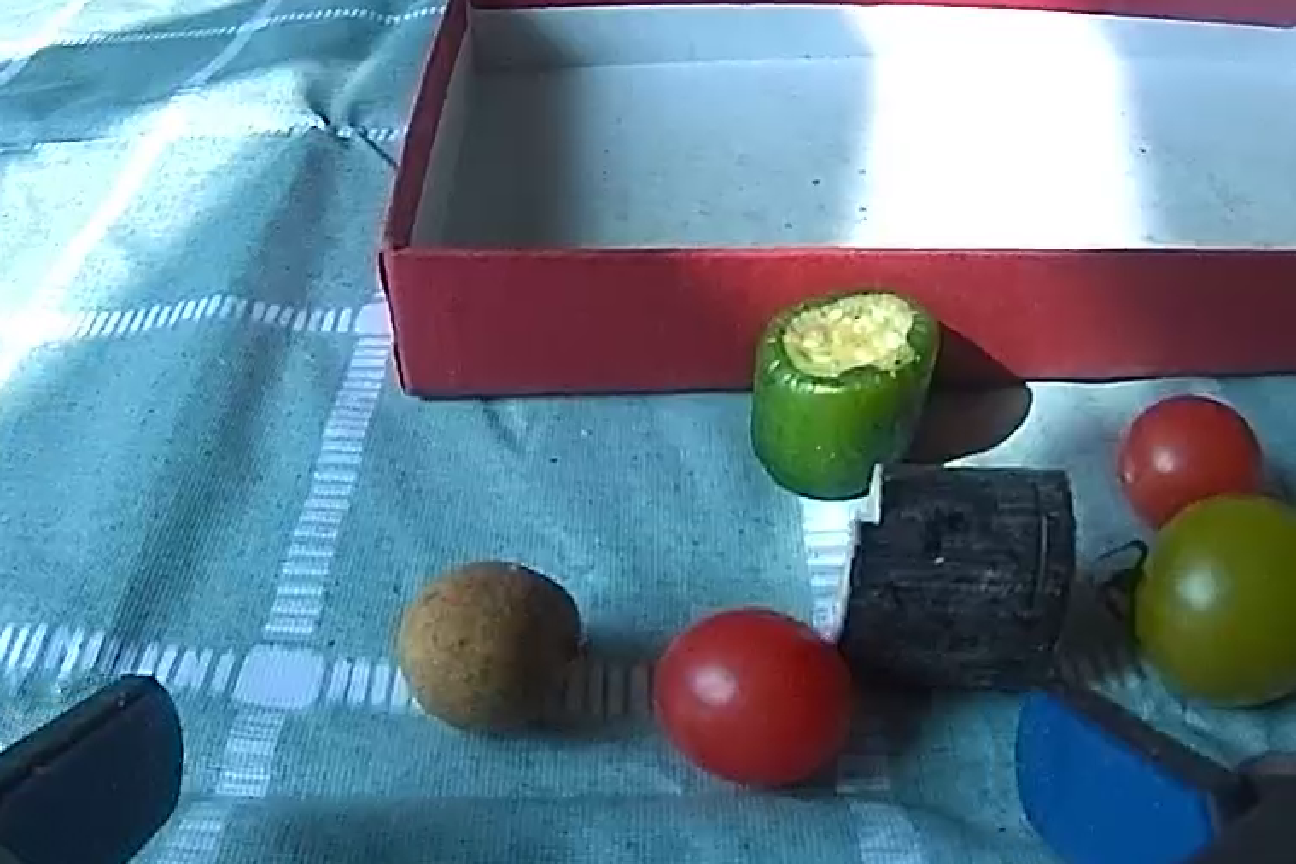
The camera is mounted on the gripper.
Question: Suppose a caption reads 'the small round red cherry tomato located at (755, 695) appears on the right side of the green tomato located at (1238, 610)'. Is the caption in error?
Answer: Yes.

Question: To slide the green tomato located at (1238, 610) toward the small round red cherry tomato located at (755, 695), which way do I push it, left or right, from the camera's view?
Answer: Left.

